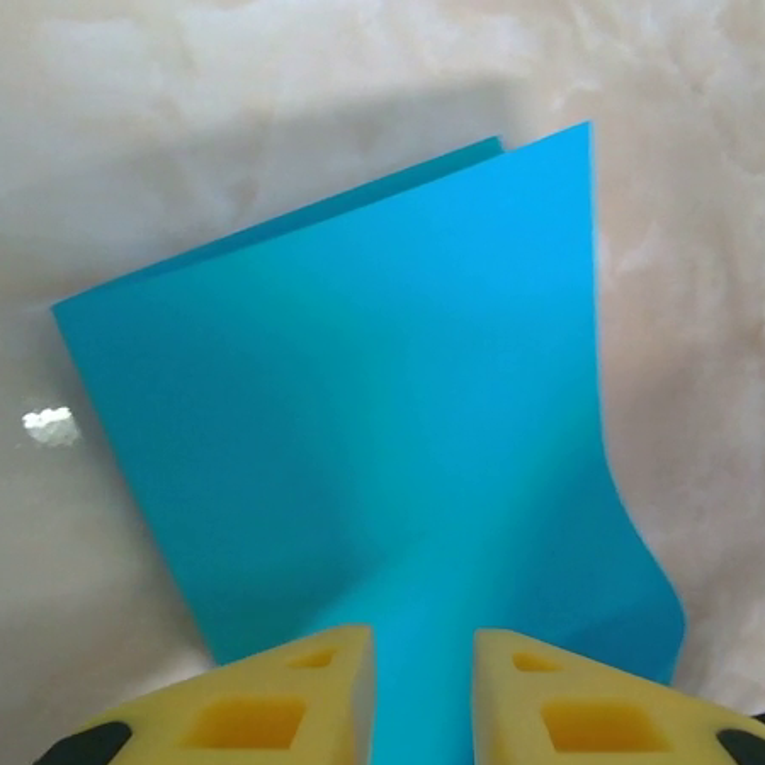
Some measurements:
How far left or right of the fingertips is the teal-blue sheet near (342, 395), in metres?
Left by 0.014 m
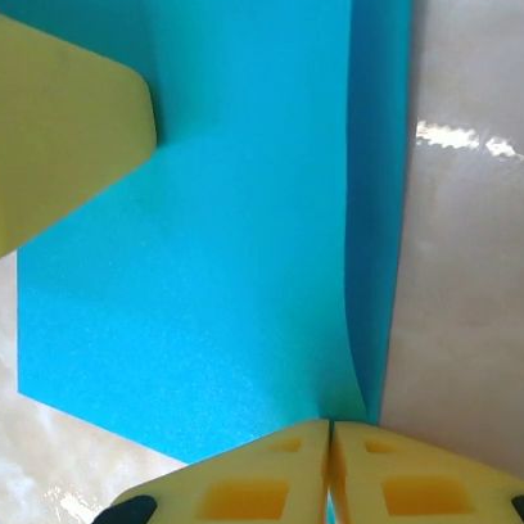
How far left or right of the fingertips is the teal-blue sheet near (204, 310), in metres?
Left by 0.025 m
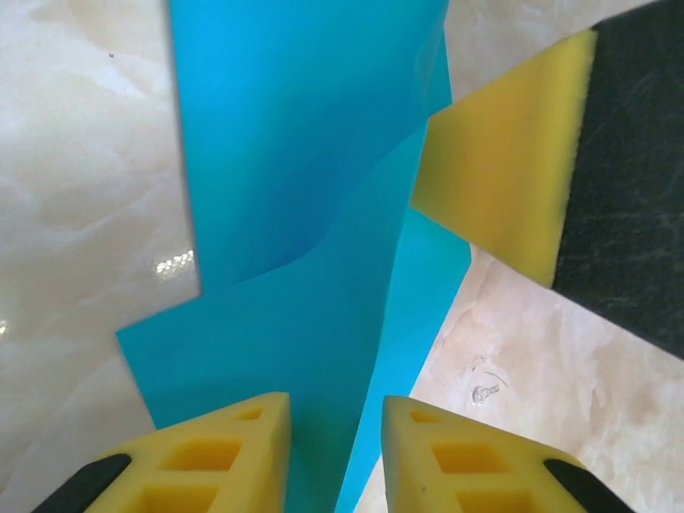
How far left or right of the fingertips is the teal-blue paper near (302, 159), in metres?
Left by 0.010 m
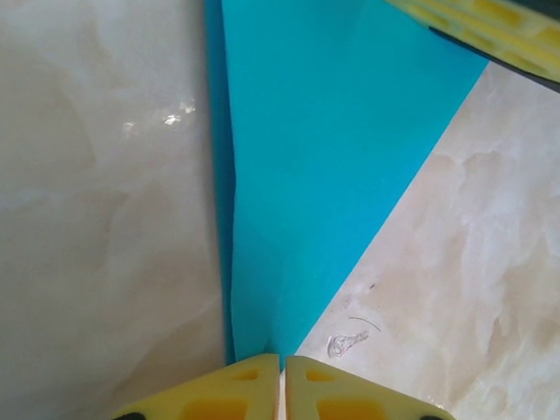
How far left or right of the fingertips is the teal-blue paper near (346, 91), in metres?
Right by 0.014 m
